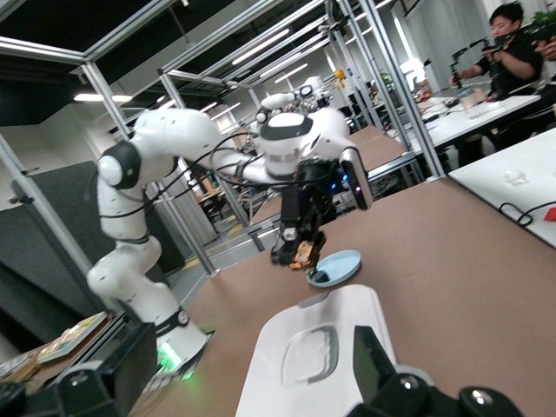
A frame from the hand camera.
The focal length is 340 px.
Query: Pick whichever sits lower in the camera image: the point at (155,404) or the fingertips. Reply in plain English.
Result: The point at (155,404) is lower in the camera image.
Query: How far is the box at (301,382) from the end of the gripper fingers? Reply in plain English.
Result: The separation between the fingertips and the box at (301,382) measures 326 mm.
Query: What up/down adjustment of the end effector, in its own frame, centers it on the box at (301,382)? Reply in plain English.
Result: In gripper coordinates, the vertical correction needed to align with the box at (301,382) is 199 mm down.
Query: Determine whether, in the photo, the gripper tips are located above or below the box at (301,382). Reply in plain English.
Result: In the photo, the gripper tips are above the box at (301,382).
